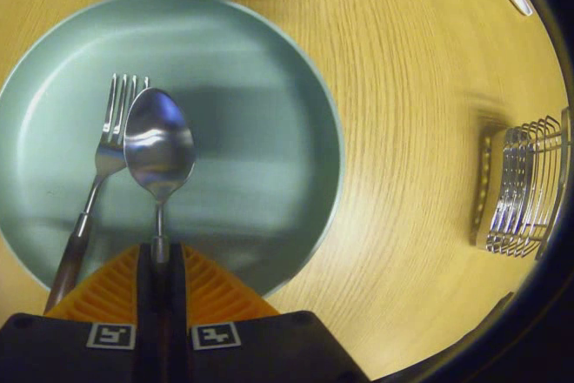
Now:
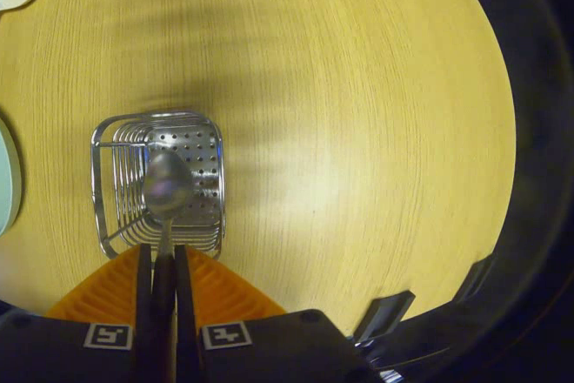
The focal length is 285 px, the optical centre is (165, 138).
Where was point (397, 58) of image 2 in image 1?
out of view
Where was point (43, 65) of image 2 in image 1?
[343, 0]
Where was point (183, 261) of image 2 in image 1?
on the gripper
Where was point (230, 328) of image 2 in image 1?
on the gripper
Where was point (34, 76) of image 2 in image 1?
[329, 8]
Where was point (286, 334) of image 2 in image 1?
on the gripper
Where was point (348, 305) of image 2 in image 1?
out of view
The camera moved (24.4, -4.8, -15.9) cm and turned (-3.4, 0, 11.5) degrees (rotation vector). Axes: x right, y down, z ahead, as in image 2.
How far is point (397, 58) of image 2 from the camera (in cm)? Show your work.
Same point in image 1: out of view, so can't triangulate
Depth: about 19.5 cm
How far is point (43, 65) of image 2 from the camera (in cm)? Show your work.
Same point in image 1: (343, 0)
Lens distortion: too large to triangulate
Depth: about 30.3 cm
